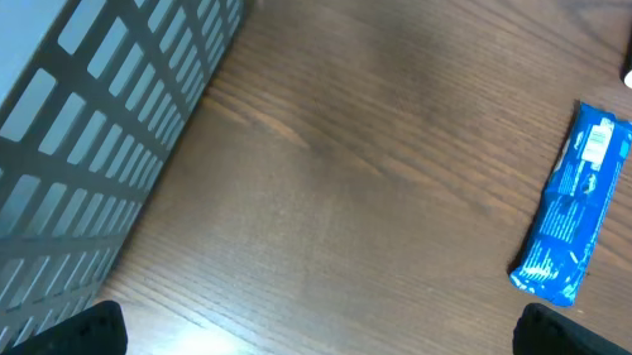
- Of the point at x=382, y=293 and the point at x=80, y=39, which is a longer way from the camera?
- The point at x=382, y=293
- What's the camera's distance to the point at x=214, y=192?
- Around 371 mm
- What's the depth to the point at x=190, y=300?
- Around 355 mm
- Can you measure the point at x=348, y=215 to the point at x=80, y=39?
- Around 271 mm
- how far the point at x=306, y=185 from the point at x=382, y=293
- Around 120 mm
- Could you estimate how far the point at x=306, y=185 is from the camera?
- Around 379 mm
